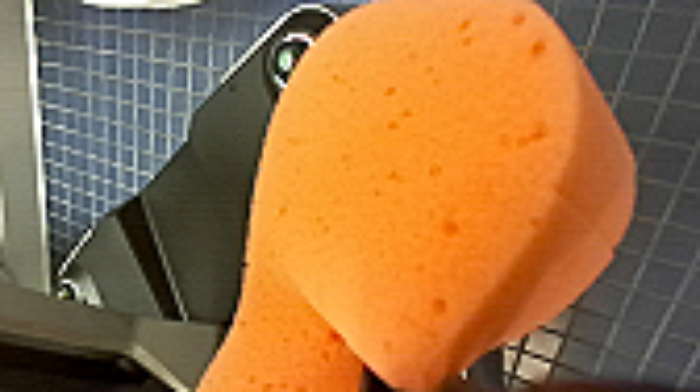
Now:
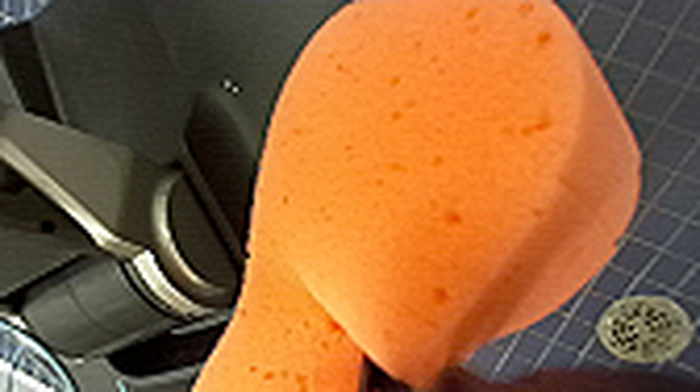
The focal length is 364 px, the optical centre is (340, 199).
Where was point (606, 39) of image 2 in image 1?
[639, 119]
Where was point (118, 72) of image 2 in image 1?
[205, 229]
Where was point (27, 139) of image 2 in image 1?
[153, 340]
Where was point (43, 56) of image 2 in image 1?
[153, 218]
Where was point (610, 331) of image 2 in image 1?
out of view
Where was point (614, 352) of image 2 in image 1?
out of view
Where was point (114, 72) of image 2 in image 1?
[202, 229]
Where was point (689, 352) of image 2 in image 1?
out of view
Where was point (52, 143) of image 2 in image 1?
[168, 337]
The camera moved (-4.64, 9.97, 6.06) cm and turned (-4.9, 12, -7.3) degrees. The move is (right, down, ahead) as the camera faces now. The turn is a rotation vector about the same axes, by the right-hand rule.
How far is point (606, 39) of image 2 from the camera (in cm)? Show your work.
Same point in image 1: (639, 119)
Lens distortion: small
With the camera's turn undone = (639, 119) rotated by (4.9, -12, 7.3) degrees = (541, 129)
Parallax in y = 129 - 39 = 90 px
Pixels from centre = 129 - 199 = -70 px
Depth = (focal length * move down - pixels from centre * move ahead) / parallax = (364 * 9.97 - (-70) * 6.06) / 90 = (3629.08 - (-424.2)) / 90 = 4053.28 / 90 = 45.0 cm
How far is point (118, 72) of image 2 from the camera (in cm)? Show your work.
Same point in image 1: (205, 229)
Lens distortion: small
With the camera's turn undone = (205, 229) rotated by (4.9, -12, 7.3) degrees = (109, 175)
Parallax in y = 175 - 72 = 103 px
Pixels from centre = 175 - 199 = -24 px
Depth = (focal length * move down - pixels from centre * move ahead) / parallax = (364 * 9.97 - (-24) * 6.06) / 103 = (3629.08 - (-145.44)) / 103 = 3774.52 / 103 = 36.6 cm
